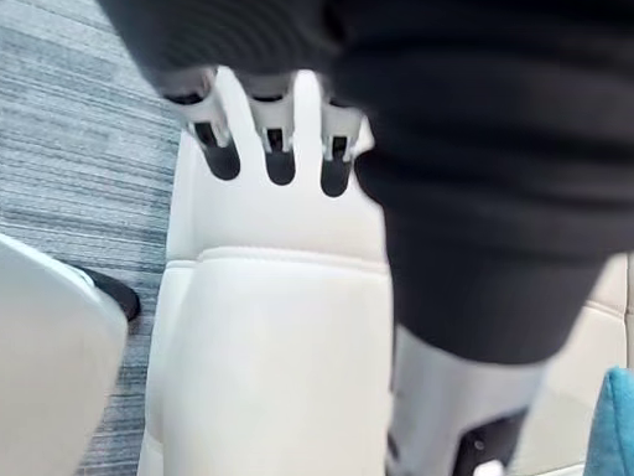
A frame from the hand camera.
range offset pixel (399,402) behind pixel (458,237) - 2.1 centimeters
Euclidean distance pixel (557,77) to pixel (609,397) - 26.4 centimeters
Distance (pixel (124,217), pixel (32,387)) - 43.4 centimeters
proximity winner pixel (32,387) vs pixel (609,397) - pixel (32,387)
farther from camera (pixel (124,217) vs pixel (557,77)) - pixel (124,217)
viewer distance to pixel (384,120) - 5.4 centimeters
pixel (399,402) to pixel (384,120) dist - 5.3 centimeters
